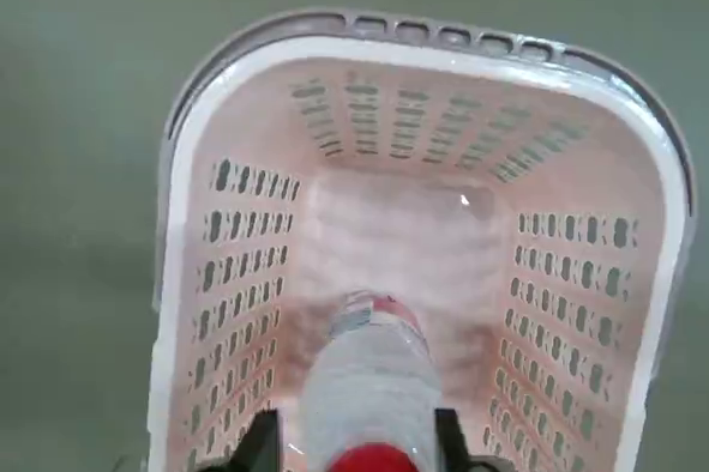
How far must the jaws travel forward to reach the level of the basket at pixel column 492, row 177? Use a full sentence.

In the gripper's forward direction, the gap from the tips to the basket at pixel column 492, row 177 measures 17.4cm.

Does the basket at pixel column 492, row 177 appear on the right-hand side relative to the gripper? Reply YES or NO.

YES

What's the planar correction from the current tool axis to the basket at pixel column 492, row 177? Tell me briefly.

The gripper should go 8.1cm right and 9.4cm up.

